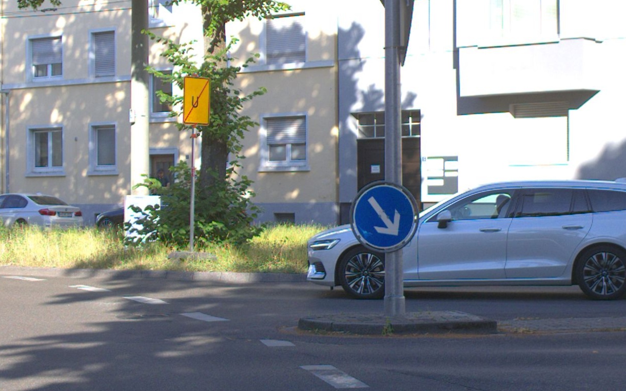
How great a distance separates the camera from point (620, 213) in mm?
20960

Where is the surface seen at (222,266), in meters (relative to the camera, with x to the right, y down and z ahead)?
(-1.36, 1.06, 26.52)

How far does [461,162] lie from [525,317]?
28.0 m

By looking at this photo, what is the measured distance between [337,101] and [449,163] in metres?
4.32

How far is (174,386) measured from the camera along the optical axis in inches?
502

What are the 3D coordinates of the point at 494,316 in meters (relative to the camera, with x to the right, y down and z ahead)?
(1.91, 1.27, 18.54)

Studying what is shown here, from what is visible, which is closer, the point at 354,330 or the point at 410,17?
the point at 354,330

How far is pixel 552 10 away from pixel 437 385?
3236 centimetres

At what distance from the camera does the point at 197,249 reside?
1133 inches

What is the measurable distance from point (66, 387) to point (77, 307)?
850 cm

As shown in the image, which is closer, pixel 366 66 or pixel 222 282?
pixel 222 282

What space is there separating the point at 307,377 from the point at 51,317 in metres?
7.35

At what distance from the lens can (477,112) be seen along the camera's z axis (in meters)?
46.1

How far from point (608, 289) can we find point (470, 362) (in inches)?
280

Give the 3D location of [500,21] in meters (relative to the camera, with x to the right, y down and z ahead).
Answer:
(4.77, -4.40, 44.87)

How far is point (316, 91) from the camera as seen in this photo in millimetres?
49929

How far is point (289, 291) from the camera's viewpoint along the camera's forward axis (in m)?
23.0

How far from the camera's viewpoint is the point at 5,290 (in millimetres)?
24734

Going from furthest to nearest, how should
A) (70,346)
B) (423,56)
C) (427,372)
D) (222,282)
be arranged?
(423,56), (222,282), (70,346), (427,372)

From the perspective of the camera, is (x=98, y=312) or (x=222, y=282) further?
(x=222, y=282)

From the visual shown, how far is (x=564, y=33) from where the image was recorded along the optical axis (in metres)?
43.8

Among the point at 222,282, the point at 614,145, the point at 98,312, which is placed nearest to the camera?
the point at 98,312

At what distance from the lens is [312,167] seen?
49881 mm
